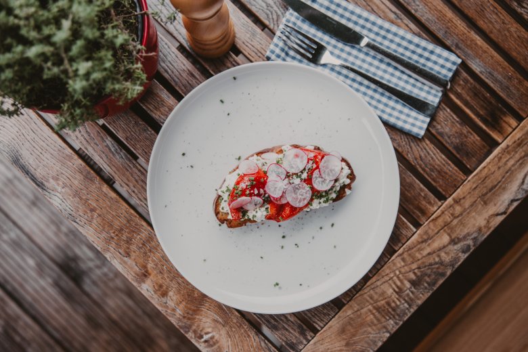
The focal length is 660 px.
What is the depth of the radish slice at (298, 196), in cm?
70.1
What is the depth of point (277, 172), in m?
0.700
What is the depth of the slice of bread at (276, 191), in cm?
72.1
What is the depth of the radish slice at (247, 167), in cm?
70.3
